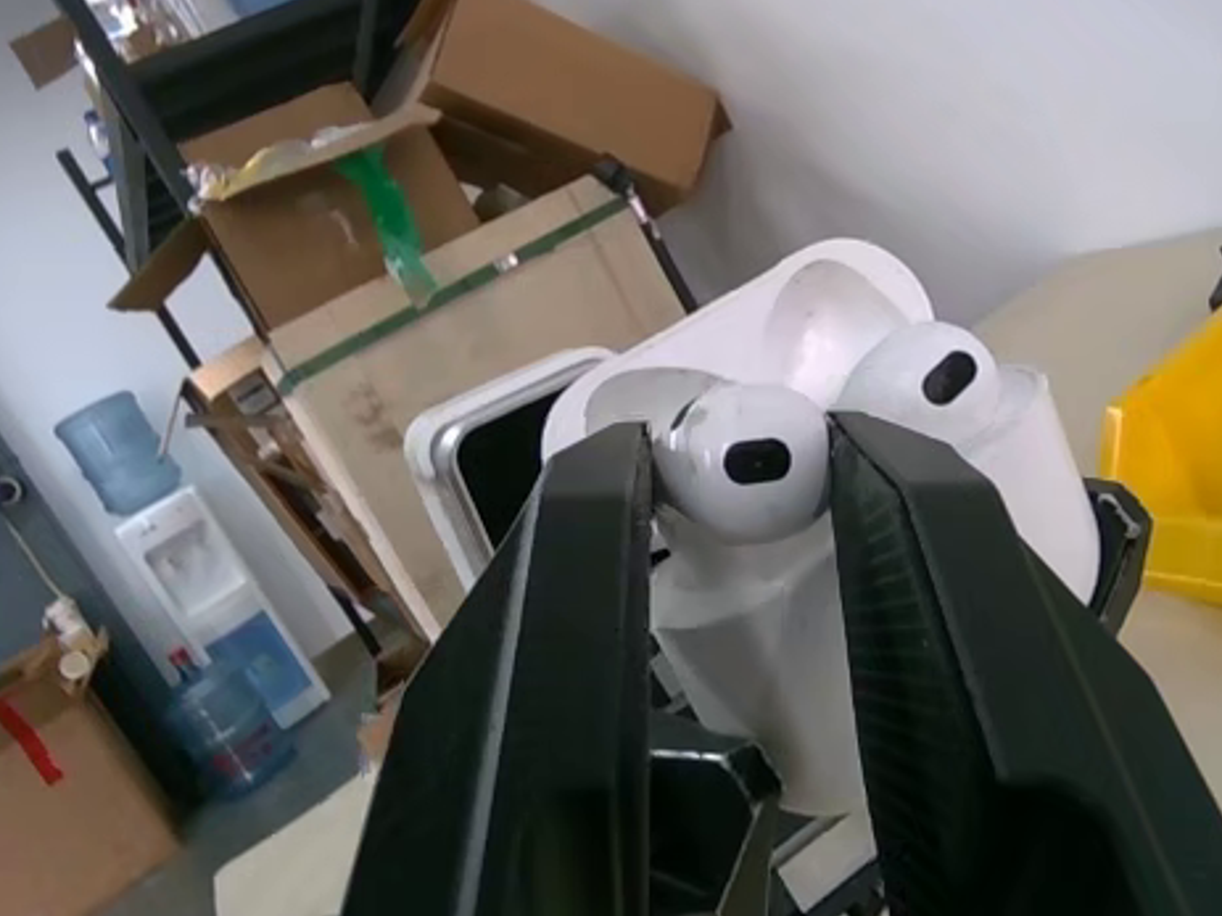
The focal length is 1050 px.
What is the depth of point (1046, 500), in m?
0.117
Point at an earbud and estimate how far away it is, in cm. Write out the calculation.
Location: (742, 455)
Opposite edges: (740, 386), (740, 542)
Size in pixels = 542 - 386 = 156 px
Actual size ≈ 1.5 cm
Depth = focal length * actual size / size in pixels = 1050 * 1.5 / 156 = 10.1 cm
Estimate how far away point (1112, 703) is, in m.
0.062
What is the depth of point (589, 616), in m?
0.067
